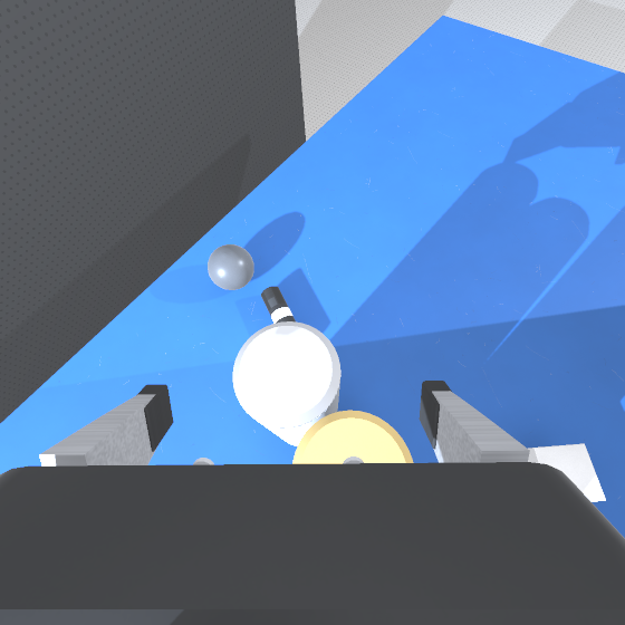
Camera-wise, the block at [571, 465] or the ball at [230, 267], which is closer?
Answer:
The block.
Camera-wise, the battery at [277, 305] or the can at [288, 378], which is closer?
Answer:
The can.
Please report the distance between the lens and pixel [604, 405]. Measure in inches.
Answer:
~10.9 inches.
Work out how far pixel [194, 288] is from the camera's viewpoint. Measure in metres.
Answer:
~0.343 metres.
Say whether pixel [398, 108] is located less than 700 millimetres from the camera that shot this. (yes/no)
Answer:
Yes.
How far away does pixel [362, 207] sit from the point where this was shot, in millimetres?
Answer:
~376 millimetres.
